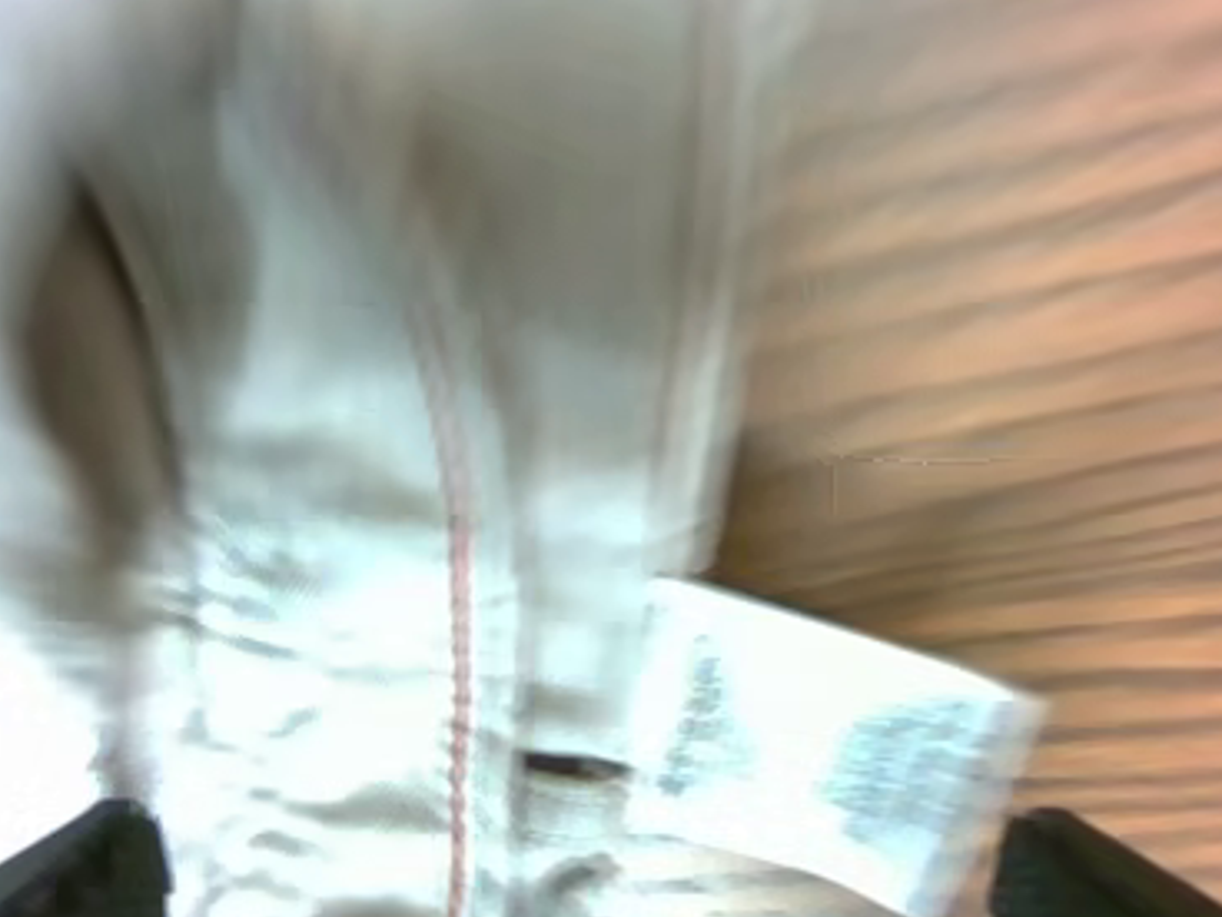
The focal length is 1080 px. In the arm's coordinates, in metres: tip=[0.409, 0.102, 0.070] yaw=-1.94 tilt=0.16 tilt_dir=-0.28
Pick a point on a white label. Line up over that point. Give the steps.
White label: at (835, 745)
Spot straight below the gripper: (586, 572)
Offset right in the picture ≈ 0.034 m
Offset up in the picture ≈ -0.016 m
Picture right, in the arm's axes = (cos(yaw), sin(yaw)) = (cos(-1.94), sin(-1.94)) = (-0.361, -0.933)
Picture up, in the arm's axes = (-sin(yaw), cos(yaw)) = (0.933, -0.361)
Move = offset right × picture right + offset up × picture up = 0.034 × (-0.361, -0.933) + (-0.016) × (0.933, -0.361) = (-0.027, -0.026) m
New position = tip + move = (0.409, 0.102) + (-0.027, -0.026) = (0.382, 0.076) m
Distance to move = √((-0.027)² + (-0.026)²) = 0.037 m
Already lined up (within 0.02 m)? 0.037 ≥ 0.02, so no
